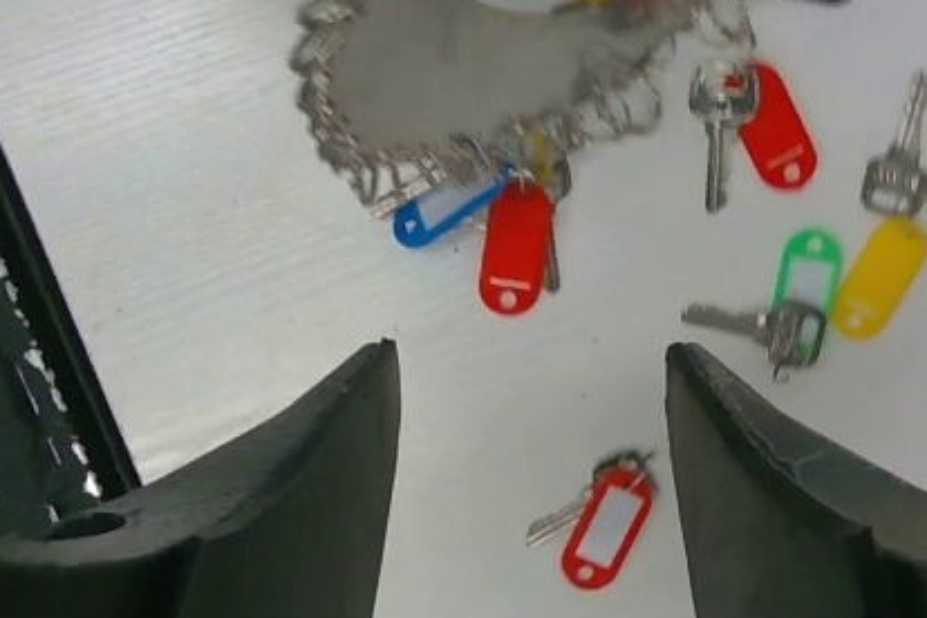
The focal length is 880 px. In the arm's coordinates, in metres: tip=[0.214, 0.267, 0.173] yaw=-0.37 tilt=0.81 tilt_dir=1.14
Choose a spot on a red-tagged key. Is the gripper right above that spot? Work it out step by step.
Red-tagged key: at (522, 213)
Where the gripper would land: (506, 273)
Error right in the picture ≈ 0.006 m
Error up in the picture ≈ 0.021 m
Picture right, in the arm's axes = (cos(yaw), sin(yaw)) = (cos(-0.37), sin(-0.37)) = (0.932, -0.362)
Picture up, in the arm's axes = (-sin(yaw), cos(yaw)) = (0.362, 0.932)
Move = error right * picture right + error up * picture up = 0.006 * (0.932, -0.362) + 0.021 * (0.362, 0.932) = (0.013, 0.017) m
Goal = tip + move = (0.214, 0.267) + (0.013, 0.017) = (0.227, 0.284) m
Length of the move = sqrt(0.013^2 + 0.017^2) = 0.021 m
Lined up (within 0.02 m)? 0.021 >= 0.02, so no
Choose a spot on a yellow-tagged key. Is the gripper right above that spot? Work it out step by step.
Yellow-tagged key: at (885, 269)
Where the gripper would land: (506, 273)
Error right in the picture ≈ 0.138 m
Error up in the picture ≈ 0.001 m
Picture right, in the arm's axes = (cos(yaw), sin(yaw)) = (cos(-0.37), sin(-0.37)) = (0.932, -0.362)
Picture up, in the arm's axes = (-sin(yaw), cos(yaw)) = (0.362, 0.932)
Move = error right * picture right + error up * picture up = 0.138 * (0.932, -0.362) + 0.001 * (0.362, 0.932) = (0.129, -0.049) m
Goal = tip + move = (0.214, 0.267) + (0.129, -0.049) = (0.343, 0.218) m
Length of the move = sqrt(0.129^2 + (-0.049)^2) = 0.138 m
Lined up (within 0.02 m)? 0.138 >= 0.02, so no
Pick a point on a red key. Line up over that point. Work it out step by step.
Red key: at (775, 135)
Where the gripper would land: (506, 273)
Error right in the picture ≈ 0.096 m
Error up in the picture ≈ 0.049 m
Picture right, in the arm's axes = (cos(yaw), sin(yaw)) = (cos(-0.37), sin(-0.37)) = (0.932, -0.362)
Picture up, in the arm's axes = (-sin(yaw), cos(yaw)) = (0.362, 0.932)
Move = error right * picture right + error up * picture up = 0.096 * (0.932, -0.362) + 0.049 * (0.362, 0.932) = (0.107, 0.011) m
Goal = tip + move = (0.214, 0.267) + (0.107, 0.011) = (0.321, 0.278) m
Length of the move = sqrt(0.107^2 + 0.011^2) = 0.108 m
Already lined up (within 0.02 m)? 0.108 >= 0.02, so no
